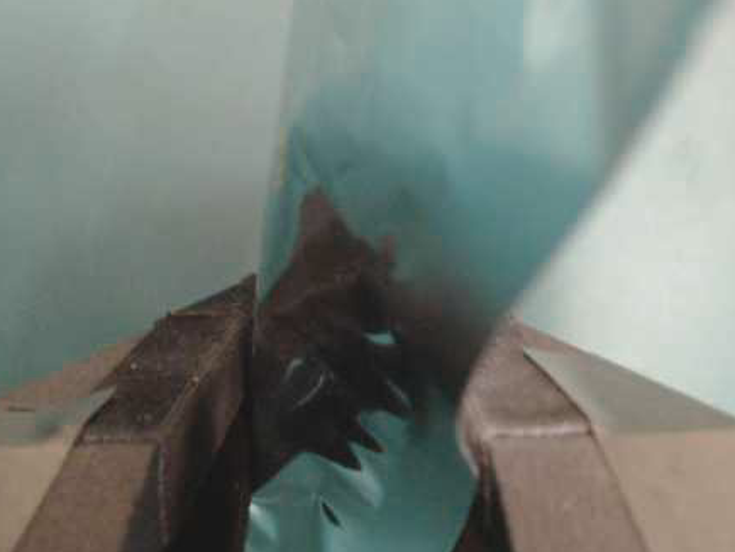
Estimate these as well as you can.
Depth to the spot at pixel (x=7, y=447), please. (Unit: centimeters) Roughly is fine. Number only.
8

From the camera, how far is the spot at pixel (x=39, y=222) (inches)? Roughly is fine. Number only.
7

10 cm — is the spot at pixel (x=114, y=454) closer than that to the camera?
Yes.

